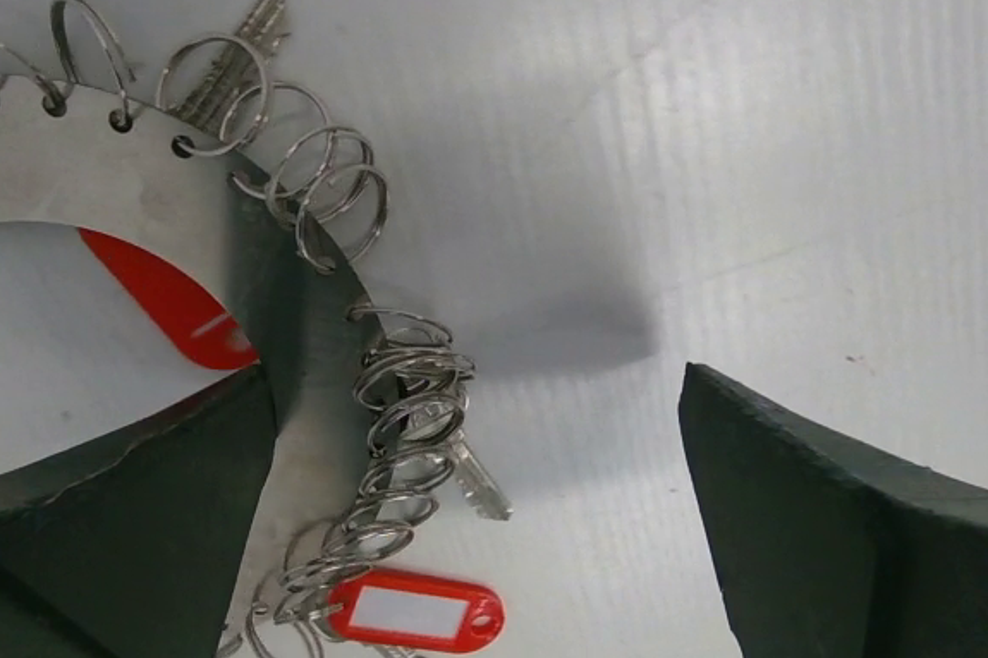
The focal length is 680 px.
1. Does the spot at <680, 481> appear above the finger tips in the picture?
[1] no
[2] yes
1
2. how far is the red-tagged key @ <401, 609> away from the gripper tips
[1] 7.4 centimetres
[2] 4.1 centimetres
1
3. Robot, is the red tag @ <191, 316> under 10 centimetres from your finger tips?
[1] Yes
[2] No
1
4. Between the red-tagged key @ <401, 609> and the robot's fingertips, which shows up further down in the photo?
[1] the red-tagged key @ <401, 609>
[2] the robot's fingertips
1
